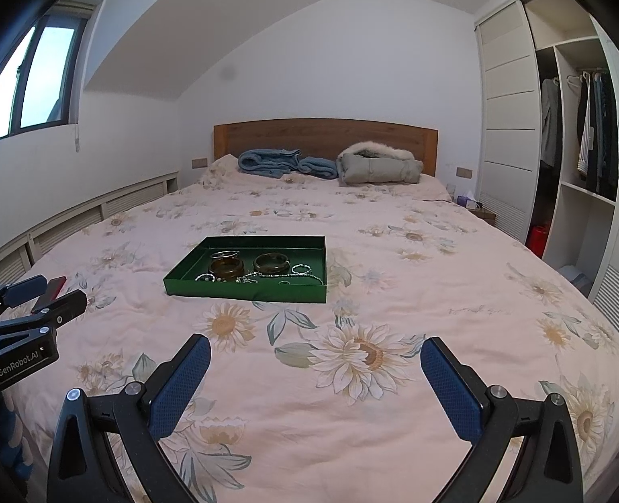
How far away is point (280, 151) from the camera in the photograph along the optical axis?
163.8cm

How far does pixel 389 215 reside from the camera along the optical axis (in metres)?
0.898

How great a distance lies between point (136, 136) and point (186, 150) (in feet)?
1.949

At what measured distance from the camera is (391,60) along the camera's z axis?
1.511 meters

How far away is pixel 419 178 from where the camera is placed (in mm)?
1447

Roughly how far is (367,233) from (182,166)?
2073mm

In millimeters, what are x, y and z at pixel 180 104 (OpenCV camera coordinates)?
(-1205, -1392, 1798)

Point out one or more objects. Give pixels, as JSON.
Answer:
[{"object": "bangles", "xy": [227, 268]}]

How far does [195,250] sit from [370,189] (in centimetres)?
113.5

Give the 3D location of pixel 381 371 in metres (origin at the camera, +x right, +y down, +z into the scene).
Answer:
(0.085, 0.141, 0.261)

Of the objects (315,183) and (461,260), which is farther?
(315,183)

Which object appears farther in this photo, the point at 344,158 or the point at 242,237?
the point at 344,158

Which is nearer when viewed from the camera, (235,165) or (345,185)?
(345,185)

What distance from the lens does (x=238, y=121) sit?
1.848 meters

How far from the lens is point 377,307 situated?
0.379 m

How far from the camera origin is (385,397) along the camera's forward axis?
0.226m

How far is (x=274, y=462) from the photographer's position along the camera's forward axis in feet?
0.529

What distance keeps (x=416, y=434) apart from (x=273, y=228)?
0.650 meters
